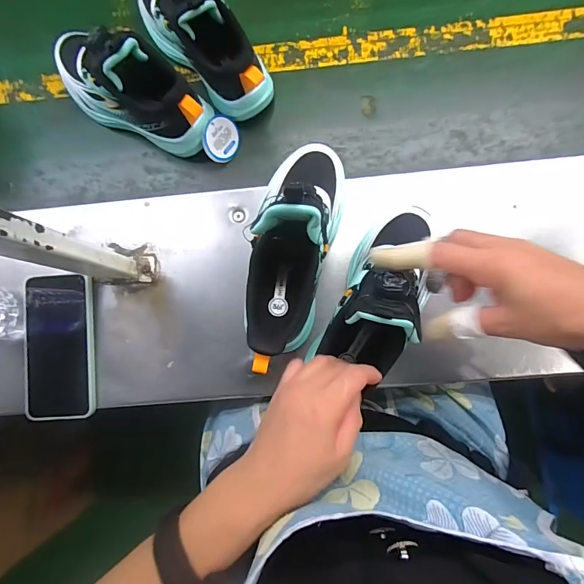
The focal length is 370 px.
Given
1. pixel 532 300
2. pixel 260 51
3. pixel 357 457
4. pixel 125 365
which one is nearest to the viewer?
pixel 532 300

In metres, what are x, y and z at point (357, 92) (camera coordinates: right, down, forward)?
(0.080, -0.243, 0.447)

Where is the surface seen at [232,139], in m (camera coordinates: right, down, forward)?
(-0.071, -0.183, 0.441)

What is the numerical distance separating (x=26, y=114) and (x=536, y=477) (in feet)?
4.13

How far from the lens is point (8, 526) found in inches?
27.88

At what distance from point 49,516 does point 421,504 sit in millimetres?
942

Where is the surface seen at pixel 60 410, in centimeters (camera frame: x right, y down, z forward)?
(-30.7, 15.7, 48.6)

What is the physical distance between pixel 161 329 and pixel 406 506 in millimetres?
299

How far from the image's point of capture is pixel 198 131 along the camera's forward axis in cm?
41.3

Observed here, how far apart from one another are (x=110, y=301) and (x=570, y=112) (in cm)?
57.5

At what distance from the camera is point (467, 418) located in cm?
40.7

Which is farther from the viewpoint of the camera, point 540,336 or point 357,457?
point 357,457

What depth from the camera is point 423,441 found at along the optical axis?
1.087 ft

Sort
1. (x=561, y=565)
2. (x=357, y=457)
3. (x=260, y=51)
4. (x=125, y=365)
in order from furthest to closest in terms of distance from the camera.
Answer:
(x=260, y=51)
(x=125, y=365)
(x=357, y=457)
(x=561, y=565)

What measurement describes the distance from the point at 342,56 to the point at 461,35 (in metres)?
0.14

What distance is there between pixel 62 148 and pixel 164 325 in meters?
0.27

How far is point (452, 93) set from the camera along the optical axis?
0.44 m

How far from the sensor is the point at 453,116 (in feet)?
1.43

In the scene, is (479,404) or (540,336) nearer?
(540,336)

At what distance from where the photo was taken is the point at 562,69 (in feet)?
1.42

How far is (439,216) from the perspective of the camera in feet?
1.35

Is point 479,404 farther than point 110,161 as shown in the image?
No

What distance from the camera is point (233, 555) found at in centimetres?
23.9
